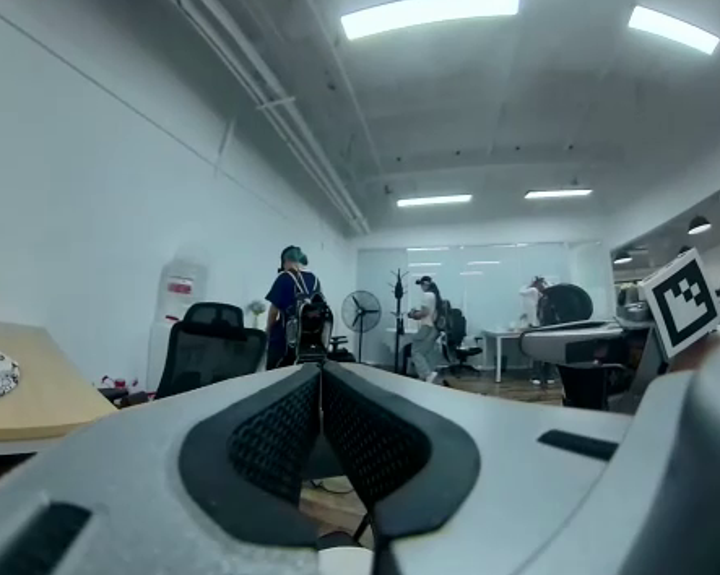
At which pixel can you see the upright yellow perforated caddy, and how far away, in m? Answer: No upright yellow perforated caddy visible
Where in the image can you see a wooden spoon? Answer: Wooden spoon not found
At which pixel can you see a red label, and how far away, in m? Answer: (177,286), 1.29 m
